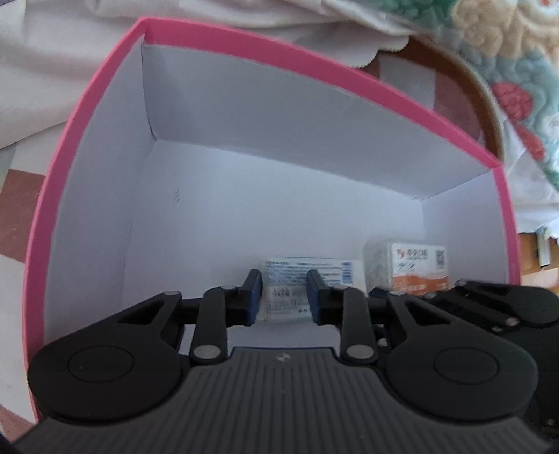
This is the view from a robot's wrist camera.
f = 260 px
> Which is farther away in this picture, the spot at (162,211) or the spot at (450,110)?
the spot at (450,110)
> Does the spot at (424,203) or the spot at (466,328) sit farther from the camera?
the spot at (424,203)
> How far away does the spot at (200,258) sit from the point where this was shot?
16.9 centimeters
> What distance separates the spot at (99,215) from the camera?
10.0 centimeters
> Measure the spot at (424,203) to the spot at (450,110), straight line.
10.7 centimeters
> Let me check the distance from the spot at (162,211) to the spot at (99,215).
6.7 centimeters
> What's the depth of the spot at (238,302) in this frame?
10.2 centimeters
